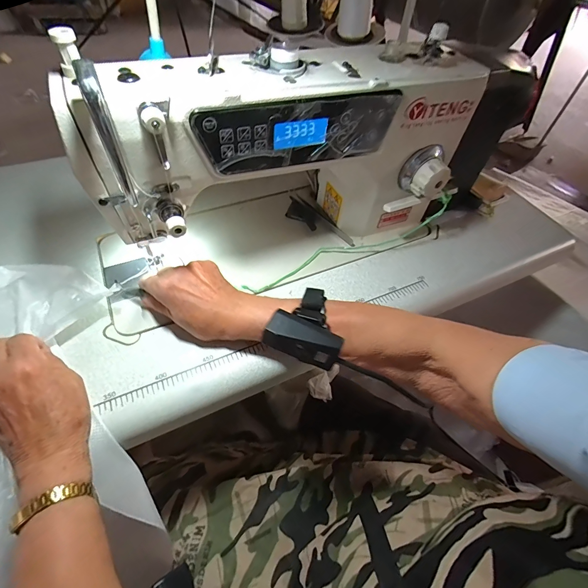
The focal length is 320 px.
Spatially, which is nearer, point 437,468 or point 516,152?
point 437,468

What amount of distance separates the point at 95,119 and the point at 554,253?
0.587 m

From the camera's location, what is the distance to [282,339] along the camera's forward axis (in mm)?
283

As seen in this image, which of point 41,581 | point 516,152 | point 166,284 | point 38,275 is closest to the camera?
point 41,581

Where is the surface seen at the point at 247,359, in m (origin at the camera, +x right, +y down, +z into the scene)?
(-0.052, 0.073, 0.357)

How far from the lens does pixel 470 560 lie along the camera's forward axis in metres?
0.203

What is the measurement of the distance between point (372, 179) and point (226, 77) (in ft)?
0.666

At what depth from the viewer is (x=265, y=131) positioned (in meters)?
0.294

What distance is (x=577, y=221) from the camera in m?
0.760

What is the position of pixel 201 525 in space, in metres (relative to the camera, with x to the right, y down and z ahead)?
(-0.121, 0.304, 0.424)

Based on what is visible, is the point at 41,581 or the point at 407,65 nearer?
the point at 41,581

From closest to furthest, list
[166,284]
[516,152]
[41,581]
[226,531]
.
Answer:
[41,581] < [166,284] < [226,531] < [516,152]

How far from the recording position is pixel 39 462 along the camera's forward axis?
0.834 feet

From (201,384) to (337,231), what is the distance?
0.916 feet

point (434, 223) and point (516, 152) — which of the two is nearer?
point (434, 223)

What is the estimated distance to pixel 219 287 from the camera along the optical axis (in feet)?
1.170

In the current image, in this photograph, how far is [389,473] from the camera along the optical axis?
1.354 ft

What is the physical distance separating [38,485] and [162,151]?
280mm

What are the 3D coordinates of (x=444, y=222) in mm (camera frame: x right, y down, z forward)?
(230, -109, 493)

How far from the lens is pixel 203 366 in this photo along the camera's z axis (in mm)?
348

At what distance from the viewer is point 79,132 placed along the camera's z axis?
0.244 meters

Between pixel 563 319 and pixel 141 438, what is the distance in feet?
2.386

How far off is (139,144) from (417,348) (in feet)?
0.964
